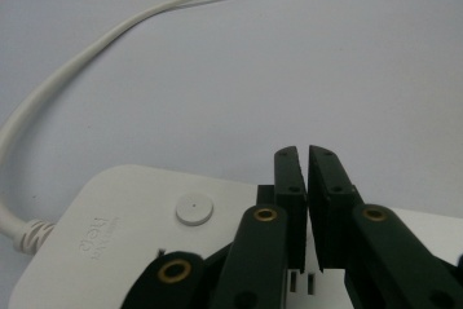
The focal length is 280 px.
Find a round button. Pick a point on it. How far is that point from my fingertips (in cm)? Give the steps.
Where the fingertips would meet: at (298, 172), depth ≈ 11.4 cm
Round button: at (194, 210), depth ≈ 11.1 cm
Ahead = object depth - fingertip depth = 11.1 - 11.4 = -0.3 cm
Right of the fingertips ≈ -4.1 cm
Down from the fingertips ≈ 1.5 cm
Total distance = sqrt(ahead^2 + right^2 + down^2) = sqrt((-0.3)^2 + (-4.1)^2 + 1.5^2) = 4.4 cm
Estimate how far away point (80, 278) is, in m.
0.091
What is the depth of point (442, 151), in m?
0.209
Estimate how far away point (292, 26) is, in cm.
31.2
